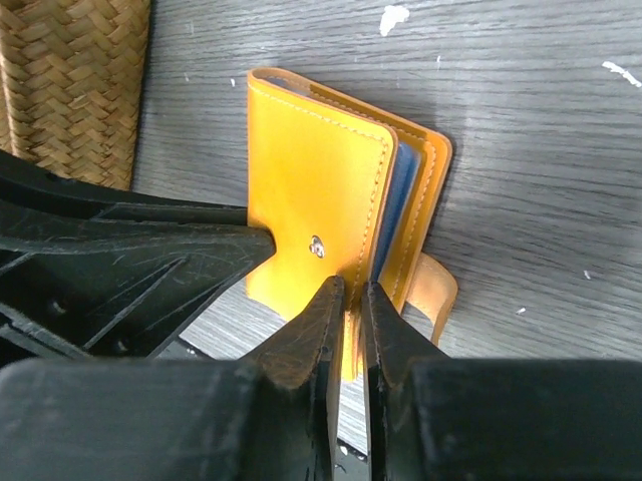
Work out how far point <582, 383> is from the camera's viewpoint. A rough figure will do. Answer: 3 cm
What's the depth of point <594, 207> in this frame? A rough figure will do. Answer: 11 cm
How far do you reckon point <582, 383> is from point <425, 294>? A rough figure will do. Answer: 12 cm
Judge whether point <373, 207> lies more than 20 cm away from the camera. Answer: No
